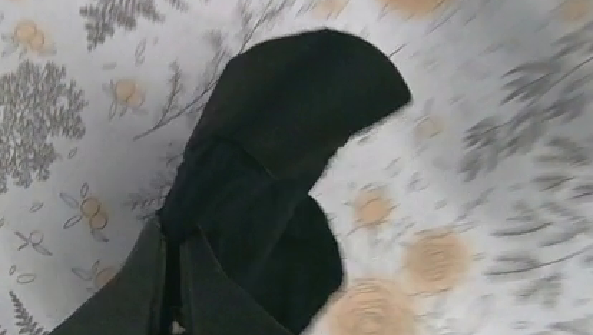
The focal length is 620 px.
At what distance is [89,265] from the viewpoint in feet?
0.957

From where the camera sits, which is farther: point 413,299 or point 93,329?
point 413,299

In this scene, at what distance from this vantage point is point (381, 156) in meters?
0.308

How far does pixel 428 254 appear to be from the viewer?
308 millimetres

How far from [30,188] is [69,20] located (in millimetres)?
87

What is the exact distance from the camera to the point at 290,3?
307 millimetres

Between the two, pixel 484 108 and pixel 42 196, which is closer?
pixel 42 196

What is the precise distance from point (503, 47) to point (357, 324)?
150mm

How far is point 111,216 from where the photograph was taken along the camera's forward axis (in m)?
0.294

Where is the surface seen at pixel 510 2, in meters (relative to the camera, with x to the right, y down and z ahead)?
(0.101, -0.080, 0.318)

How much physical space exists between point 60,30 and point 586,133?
0.853ft

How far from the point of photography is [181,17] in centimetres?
30.2

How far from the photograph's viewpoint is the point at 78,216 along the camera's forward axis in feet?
0.959

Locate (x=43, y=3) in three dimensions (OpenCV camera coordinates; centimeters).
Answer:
(-12.8, -8.4, 29.5)

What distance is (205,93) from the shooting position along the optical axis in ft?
0.987

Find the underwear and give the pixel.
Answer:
(281, 148)

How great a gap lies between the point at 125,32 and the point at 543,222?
0.221 meters
